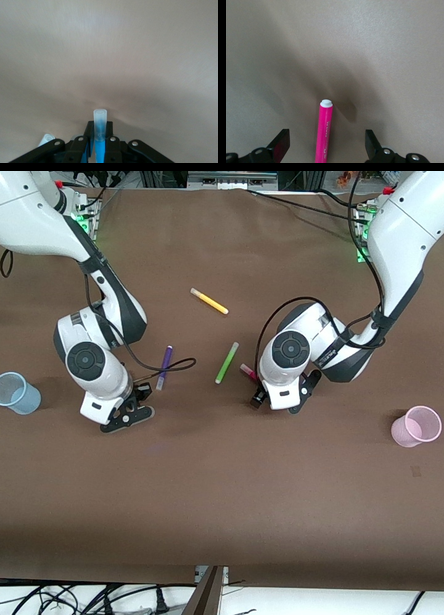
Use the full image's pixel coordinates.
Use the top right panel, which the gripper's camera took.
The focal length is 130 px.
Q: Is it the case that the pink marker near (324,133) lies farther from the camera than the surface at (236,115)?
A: No.
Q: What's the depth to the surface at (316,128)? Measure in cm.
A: ~17.4 centimetres.
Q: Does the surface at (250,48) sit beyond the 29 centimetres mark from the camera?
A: No.
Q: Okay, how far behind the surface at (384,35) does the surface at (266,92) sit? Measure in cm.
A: ~3.2 centimetres.
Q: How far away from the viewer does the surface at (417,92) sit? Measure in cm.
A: ~14.8 centimetres.
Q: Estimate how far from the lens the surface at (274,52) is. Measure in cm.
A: ~16.0 centimetres.
